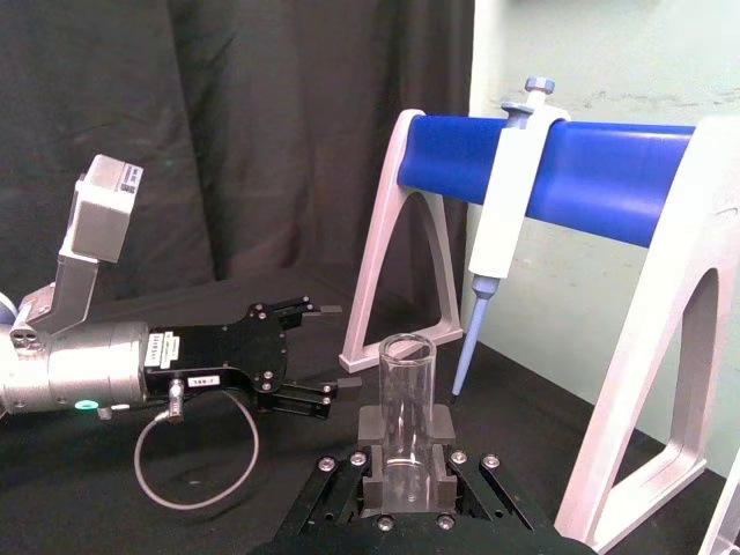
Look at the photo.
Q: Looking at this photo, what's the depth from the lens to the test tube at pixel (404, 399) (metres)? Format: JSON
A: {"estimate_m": 0.144}
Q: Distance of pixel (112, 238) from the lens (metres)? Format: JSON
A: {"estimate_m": 0.233}
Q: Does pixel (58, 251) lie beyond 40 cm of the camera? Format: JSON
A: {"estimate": true}
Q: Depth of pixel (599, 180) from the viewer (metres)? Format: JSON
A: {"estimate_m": 0.285}
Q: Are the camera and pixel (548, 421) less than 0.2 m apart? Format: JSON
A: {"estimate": false}
